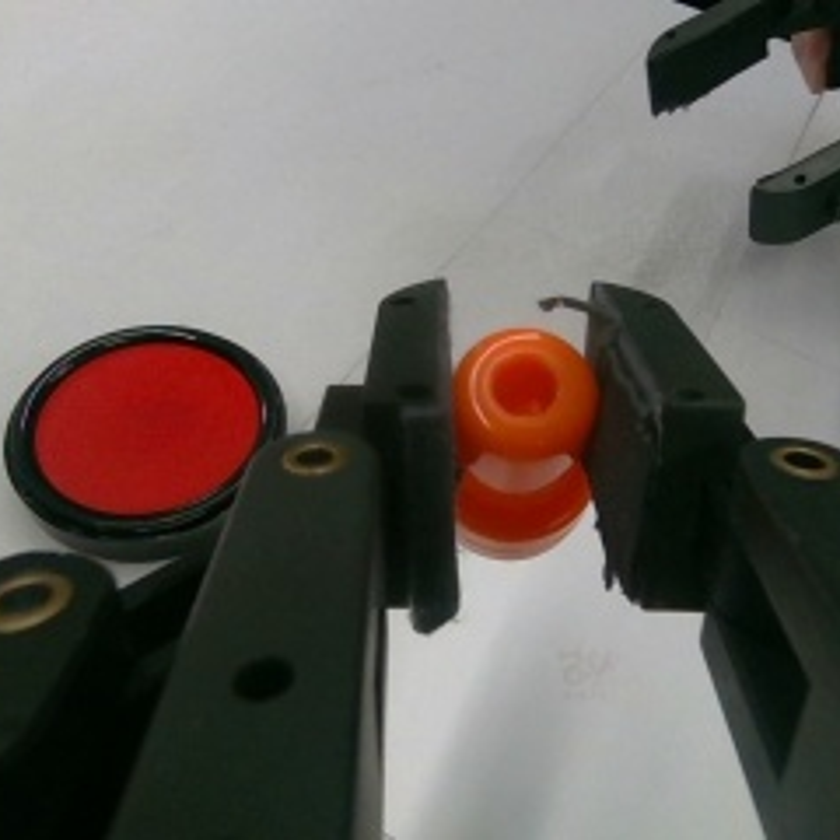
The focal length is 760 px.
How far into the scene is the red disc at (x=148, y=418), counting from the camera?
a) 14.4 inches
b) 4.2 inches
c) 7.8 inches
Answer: c
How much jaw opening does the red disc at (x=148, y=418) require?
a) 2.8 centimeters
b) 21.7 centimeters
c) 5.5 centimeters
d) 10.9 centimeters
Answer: c
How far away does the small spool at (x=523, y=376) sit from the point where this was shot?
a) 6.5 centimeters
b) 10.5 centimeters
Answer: b
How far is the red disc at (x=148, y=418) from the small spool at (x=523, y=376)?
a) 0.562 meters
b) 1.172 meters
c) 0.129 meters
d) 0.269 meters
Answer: c
